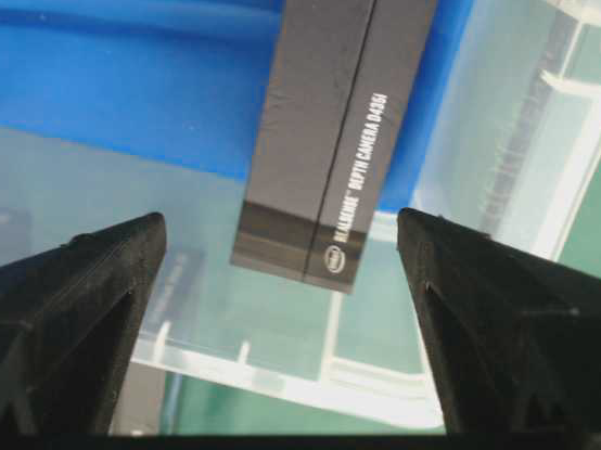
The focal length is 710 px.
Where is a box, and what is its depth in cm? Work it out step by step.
Location: (345, 102)
Endpoints: (269, 79), (405, 113)
Size in the image = √((405 - 269)² + (113 - 79)²) = 140 px
Actual size ≈ 5.1 cm
Depth = focal length × actual size / size in the image = 710 × 5.1 / 140 = 25.9 cm
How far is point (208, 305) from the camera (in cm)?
28.1
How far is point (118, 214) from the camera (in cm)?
39.0
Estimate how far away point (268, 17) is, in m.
0.337
